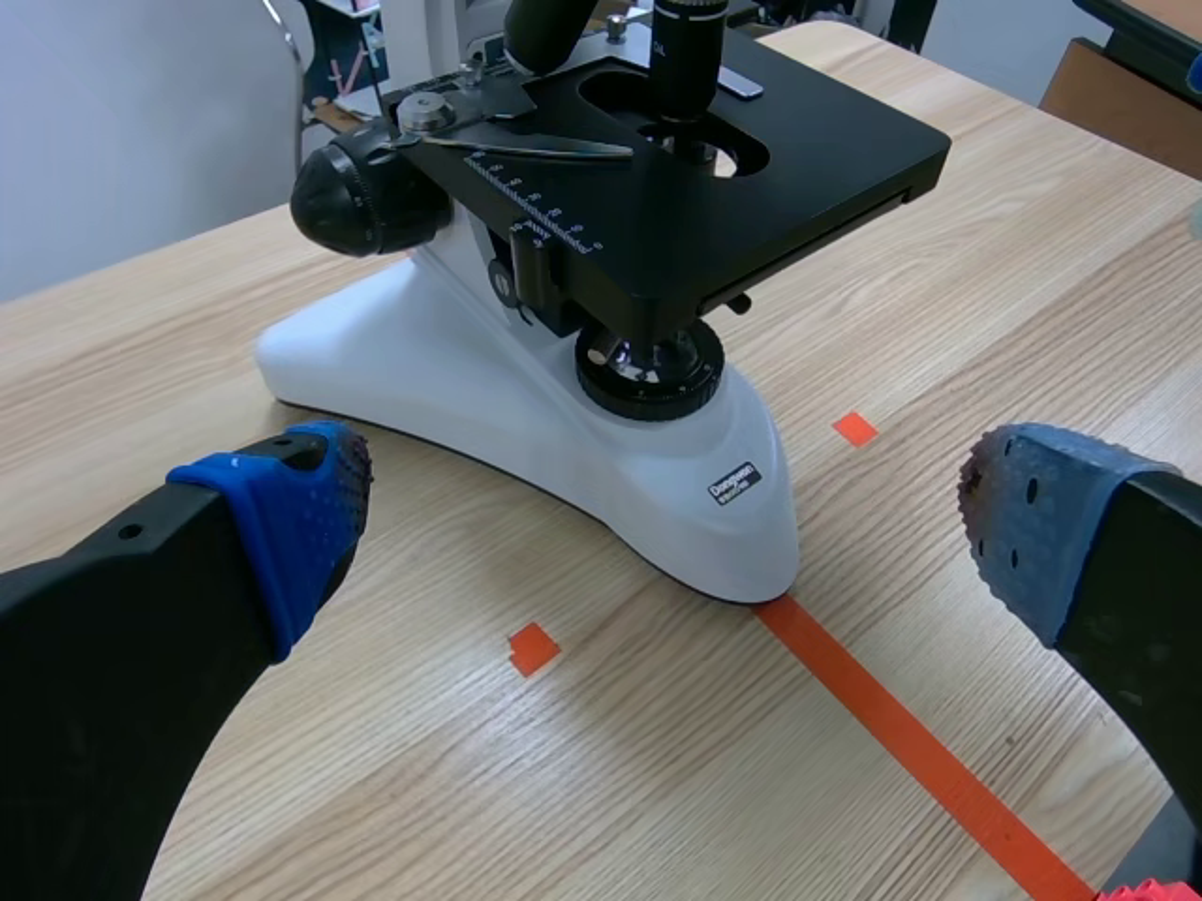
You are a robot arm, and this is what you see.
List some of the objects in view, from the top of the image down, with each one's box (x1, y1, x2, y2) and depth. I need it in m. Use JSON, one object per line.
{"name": "orange square sticker", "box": [834, 411, 879, 447], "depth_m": 0.409}
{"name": "orange tape strip", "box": [755, 595, 1097, 901], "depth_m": 0.284}
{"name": "orange tape strip", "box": [509, 623, 560, 678], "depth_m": 0.324}

